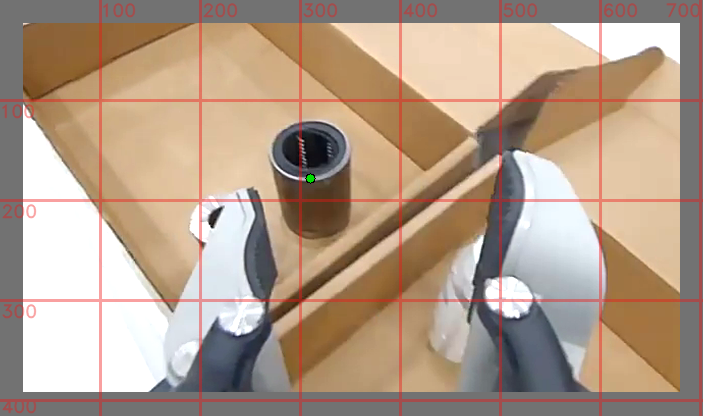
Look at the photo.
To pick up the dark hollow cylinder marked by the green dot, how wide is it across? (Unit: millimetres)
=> 48 mm
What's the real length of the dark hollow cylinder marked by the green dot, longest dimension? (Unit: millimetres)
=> 83 mm
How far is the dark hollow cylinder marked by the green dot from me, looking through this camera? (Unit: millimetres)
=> 300 mm
